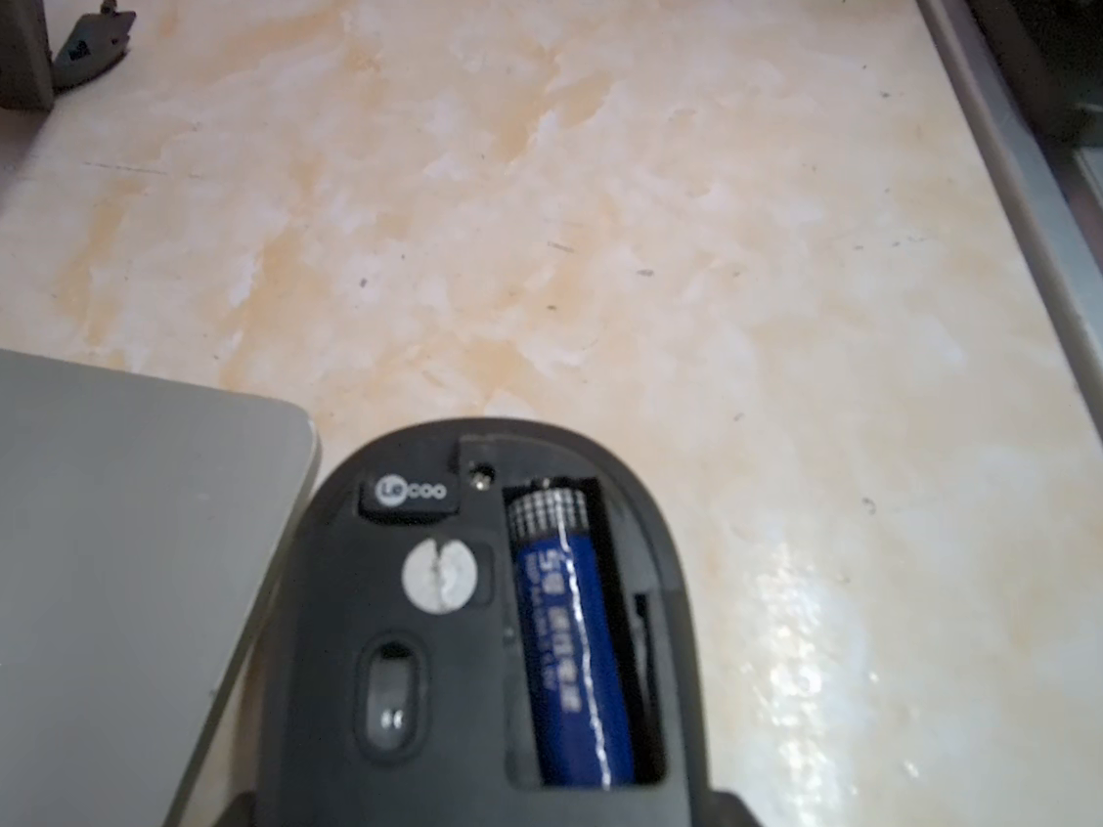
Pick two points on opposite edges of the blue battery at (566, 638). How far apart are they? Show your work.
Real size ≈ 1.1 cm
Opposite edges: (524, 644), (609, 632)
Apparent size = √((609 - 524)² + (644 - 632)²) = 86 px
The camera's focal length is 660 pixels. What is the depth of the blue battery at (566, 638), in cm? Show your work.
Depth = focal length × real size / apparent size = 660 × 1.1 / 86 = 8.4 cm
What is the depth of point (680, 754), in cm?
8.0
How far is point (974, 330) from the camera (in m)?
0.146
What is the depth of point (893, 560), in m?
0.120
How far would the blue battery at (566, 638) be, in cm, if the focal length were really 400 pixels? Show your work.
Depth = focal length × real size / apparent size = 400 × 1.1 / 86 = 5.1 cm
